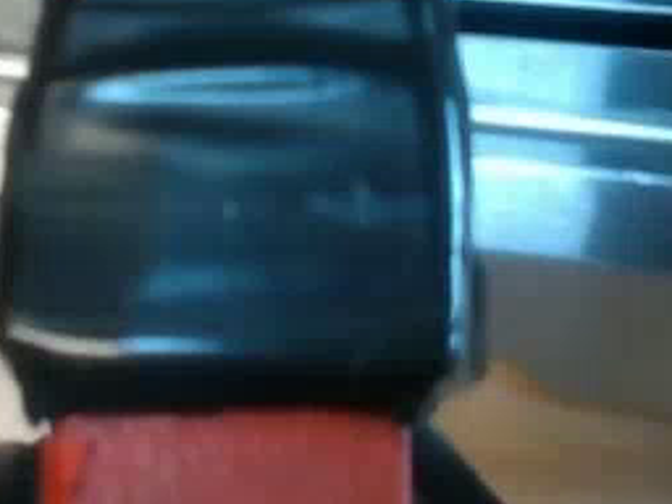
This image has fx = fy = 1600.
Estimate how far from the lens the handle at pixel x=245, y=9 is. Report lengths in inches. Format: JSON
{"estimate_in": 3.9}
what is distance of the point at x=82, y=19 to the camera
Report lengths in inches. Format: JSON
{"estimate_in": 3.9}
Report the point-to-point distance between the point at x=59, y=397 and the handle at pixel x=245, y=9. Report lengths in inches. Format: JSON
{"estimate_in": 1.1}
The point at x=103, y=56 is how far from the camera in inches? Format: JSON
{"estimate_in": 3.9}
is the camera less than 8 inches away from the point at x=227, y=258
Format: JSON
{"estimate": true}
